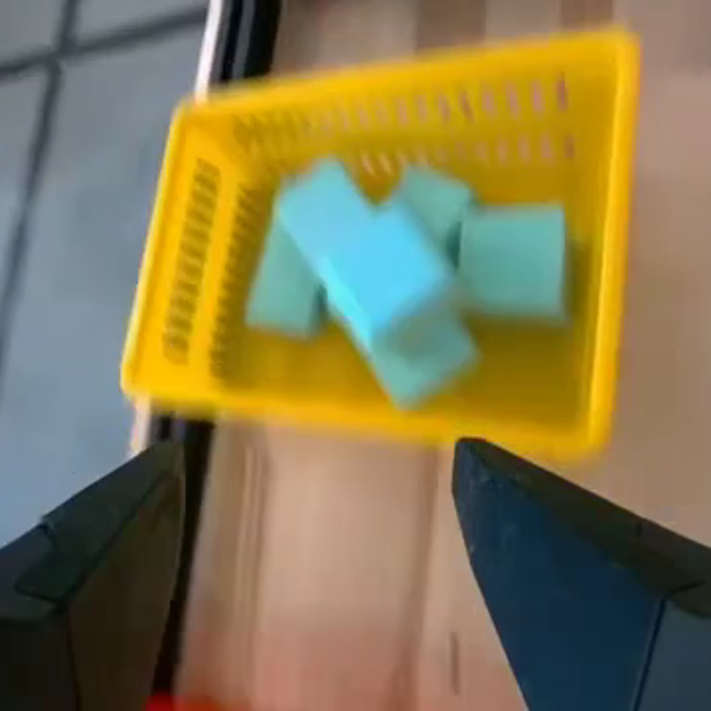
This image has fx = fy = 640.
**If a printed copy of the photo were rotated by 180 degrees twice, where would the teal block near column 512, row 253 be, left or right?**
Right

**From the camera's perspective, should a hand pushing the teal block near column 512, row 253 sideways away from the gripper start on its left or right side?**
Left

